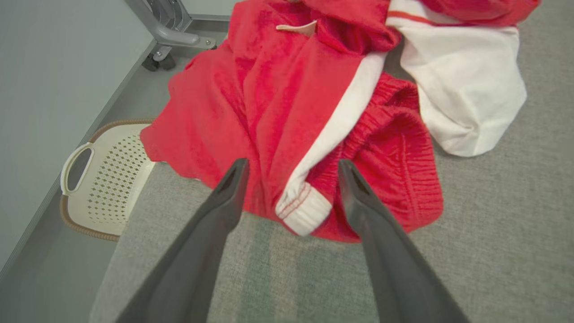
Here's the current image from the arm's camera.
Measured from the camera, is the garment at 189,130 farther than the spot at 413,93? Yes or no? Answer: yes
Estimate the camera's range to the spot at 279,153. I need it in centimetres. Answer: 10.7 centimetres
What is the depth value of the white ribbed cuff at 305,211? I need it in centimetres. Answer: 9.6 centimetres
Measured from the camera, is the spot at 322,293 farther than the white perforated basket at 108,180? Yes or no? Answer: no
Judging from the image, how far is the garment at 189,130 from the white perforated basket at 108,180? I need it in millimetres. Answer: 502 millimetres
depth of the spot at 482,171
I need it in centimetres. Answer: 12.9 centimetres
